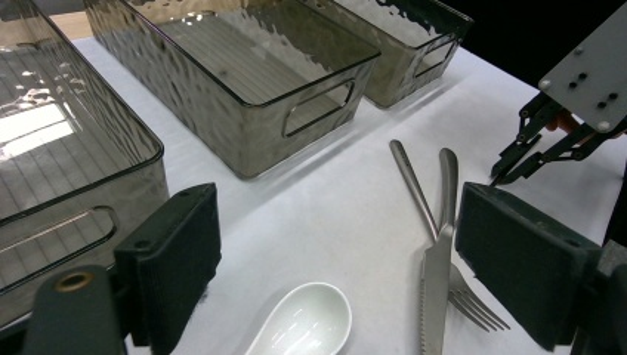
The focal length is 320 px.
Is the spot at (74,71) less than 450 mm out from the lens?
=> Yes.
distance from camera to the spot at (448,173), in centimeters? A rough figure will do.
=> 31 cm.
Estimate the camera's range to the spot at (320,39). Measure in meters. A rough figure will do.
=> 0.33 m.
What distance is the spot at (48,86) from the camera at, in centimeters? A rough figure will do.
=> 27 cm.
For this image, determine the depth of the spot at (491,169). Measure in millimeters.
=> 325 mm.
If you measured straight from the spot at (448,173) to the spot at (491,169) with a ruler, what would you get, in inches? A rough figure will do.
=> 2 in.
